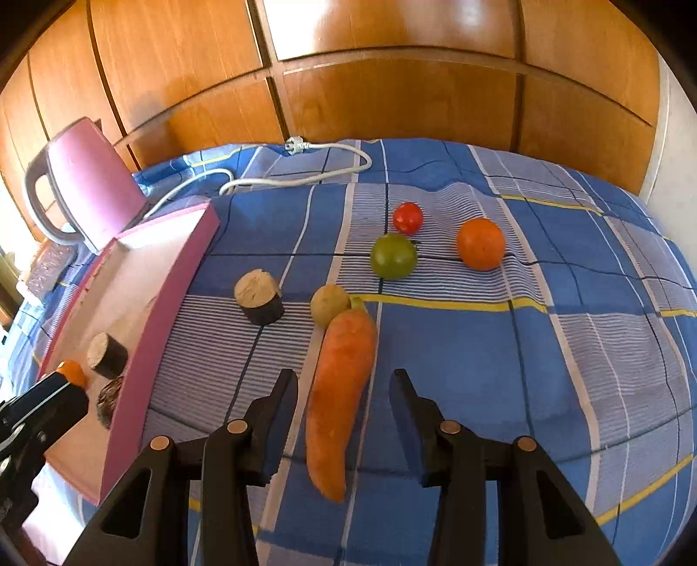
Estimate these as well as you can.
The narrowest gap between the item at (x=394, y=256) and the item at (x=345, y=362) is 30mm.
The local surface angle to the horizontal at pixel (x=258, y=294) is 12°.
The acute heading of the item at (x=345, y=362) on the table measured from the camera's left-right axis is 78°.
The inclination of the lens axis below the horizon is 46°.
